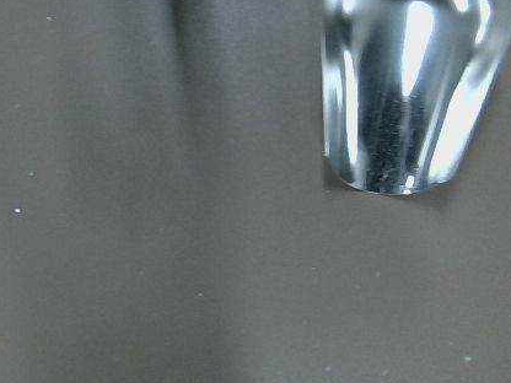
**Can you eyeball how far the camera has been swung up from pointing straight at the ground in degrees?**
4

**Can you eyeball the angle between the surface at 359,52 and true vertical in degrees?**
79

